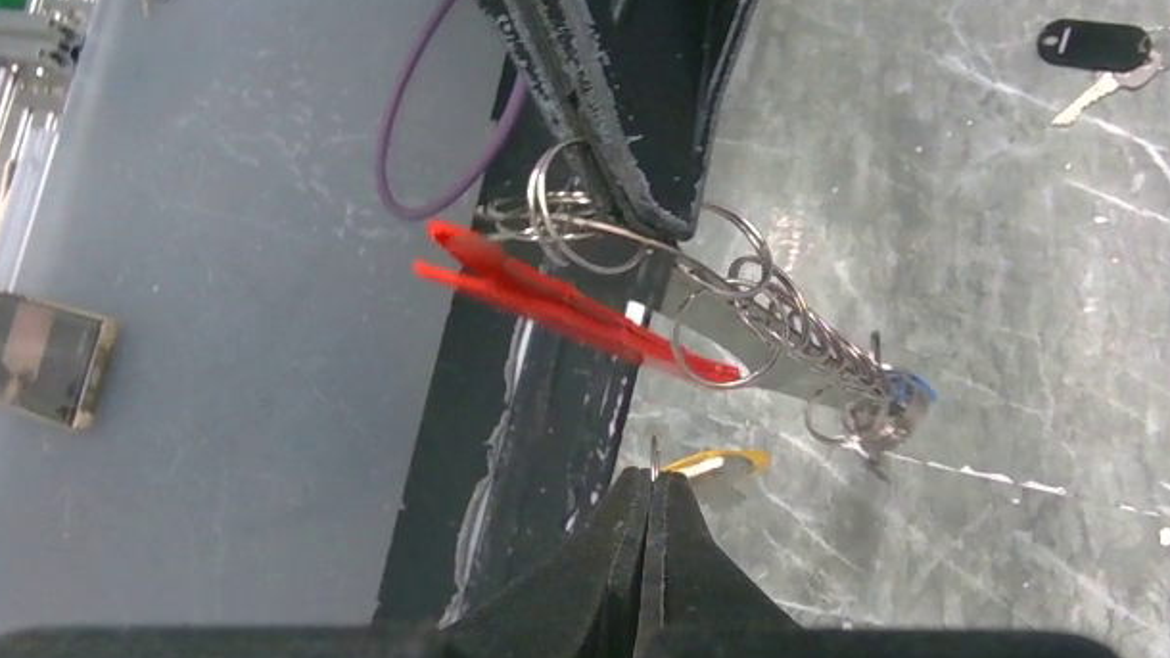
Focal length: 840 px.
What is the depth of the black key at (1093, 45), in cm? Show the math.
True size ≈ 4.9 cm
Opposite edges: (1038, 40), (1148, 51)
Apparent size = √((1148 - 1038)² + (51 - 40)²) = 111 px
Depth = focal length × true size / apparent size = 840 × 4.9 / 111 = 37.1 cm
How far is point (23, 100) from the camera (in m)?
0.639
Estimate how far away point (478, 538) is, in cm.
45.0
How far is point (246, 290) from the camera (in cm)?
53.2
